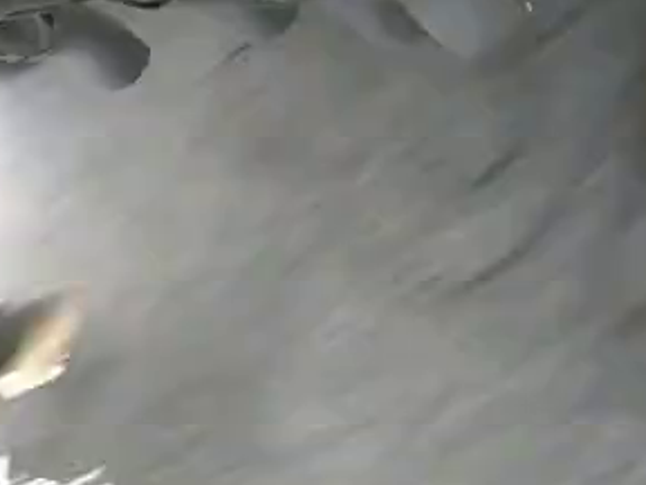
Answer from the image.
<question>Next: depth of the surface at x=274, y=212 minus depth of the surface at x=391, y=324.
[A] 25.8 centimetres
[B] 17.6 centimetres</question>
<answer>[B] 17.6 centimetres</answer>
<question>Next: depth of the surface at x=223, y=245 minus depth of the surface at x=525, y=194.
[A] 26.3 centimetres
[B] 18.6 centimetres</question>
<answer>[A] 26.3 centimetres</answer>
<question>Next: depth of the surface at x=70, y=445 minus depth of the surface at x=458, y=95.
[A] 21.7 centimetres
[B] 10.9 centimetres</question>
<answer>[A] 21.7 centimetres</answer>
